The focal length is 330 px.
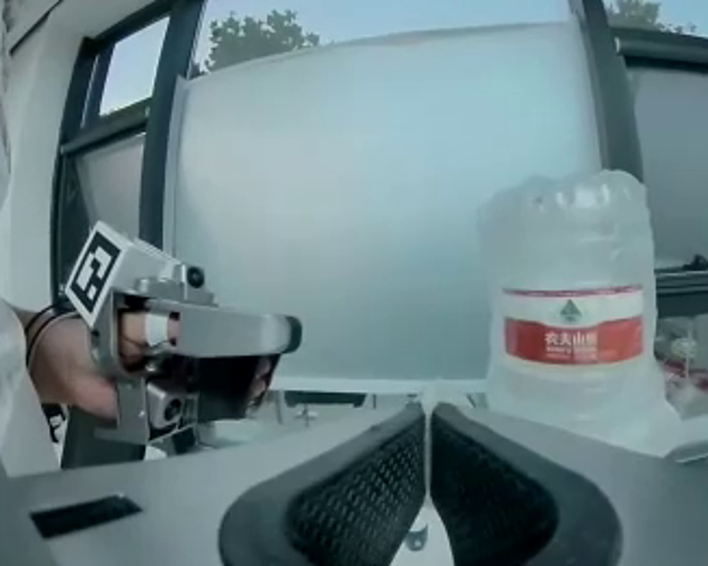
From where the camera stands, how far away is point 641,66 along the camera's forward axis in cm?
67.0

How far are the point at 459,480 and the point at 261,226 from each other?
47.31 inches

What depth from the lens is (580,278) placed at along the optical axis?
0.347 meters

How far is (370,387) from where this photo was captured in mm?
1117

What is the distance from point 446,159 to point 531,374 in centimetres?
74.6

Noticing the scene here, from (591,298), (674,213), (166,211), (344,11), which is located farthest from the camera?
(166,211)

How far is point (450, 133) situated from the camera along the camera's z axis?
0.928 meters

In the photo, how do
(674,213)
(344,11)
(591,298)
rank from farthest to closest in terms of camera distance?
(344,11), (674,213), (591,298)

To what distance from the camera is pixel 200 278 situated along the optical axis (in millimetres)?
295

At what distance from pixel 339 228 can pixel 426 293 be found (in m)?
0.359

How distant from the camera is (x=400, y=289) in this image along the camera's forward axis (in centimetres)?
104.2

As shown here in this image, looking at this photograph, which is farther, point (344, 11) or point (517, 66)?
point (344, 11)

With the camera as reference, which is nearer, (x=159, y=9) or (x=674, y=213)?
(x=674, y=213)

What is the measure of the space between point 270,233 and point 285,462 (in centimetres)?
117.5

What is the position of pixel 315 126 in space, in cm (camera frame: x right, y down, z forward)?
(-14.9, -54.4, 109.0)

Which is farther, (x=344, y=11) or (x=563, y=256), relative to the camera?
(x=344, y=11)

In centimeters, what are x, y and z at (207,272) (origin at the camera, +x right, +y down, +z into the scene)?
(-58.9, -3.5, 131.1)

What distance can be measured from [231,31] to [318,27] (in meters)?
0.471

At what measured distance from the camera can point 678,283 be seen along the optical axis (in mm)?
680

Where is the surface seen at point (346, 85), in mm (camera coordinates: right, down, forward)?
(-50, -687, 1038)

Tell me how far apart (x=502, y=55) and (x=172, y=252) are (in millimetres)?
1482

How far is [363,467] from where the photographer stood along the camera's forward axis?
0.252ft

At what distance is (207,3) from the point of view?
1294mm
